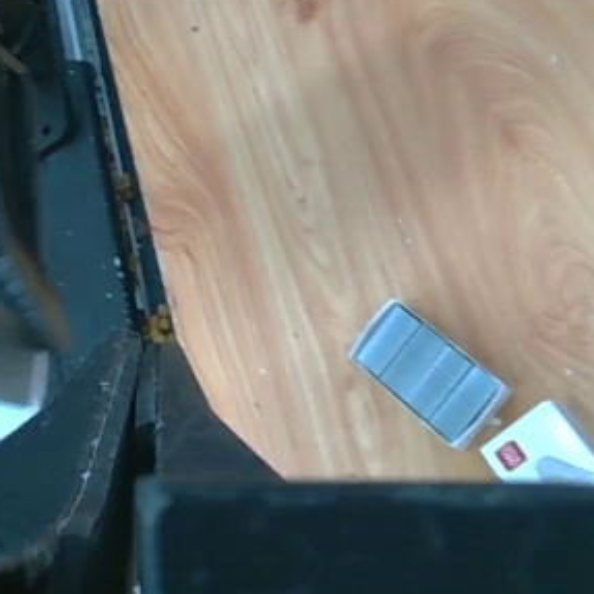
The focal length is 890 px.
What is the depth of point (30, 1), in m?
0.539
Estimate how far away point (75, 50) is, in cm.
52.5
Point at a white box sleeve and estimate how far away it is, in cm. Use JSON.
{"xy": [547, 443], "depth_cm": 29.5}
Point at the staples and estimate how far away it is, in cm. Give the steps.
Location: (427, 371)
Edges: (369, 325), (487, 423)
Apparent size = sqrt((487 - 369)**2 + (423 - 325)**2) = 153 px
Actual size ~ 5.7 cm
Distance = focal length * actual size / apparent size = 890 * 5.7 / 153 = 33.2 cm
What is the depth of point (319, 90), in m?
0.414
